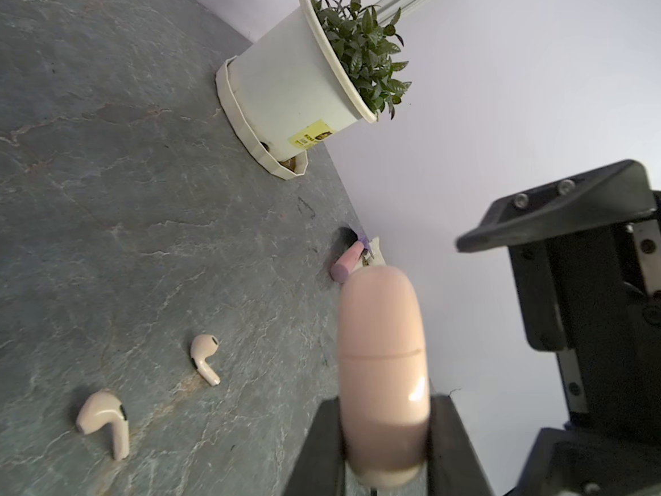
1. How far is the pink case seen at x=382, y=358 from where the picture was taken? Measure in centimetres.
approximately 8.0 centimetres
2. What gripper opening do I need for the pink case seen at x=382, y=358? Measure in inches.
approximately 0.8 inches
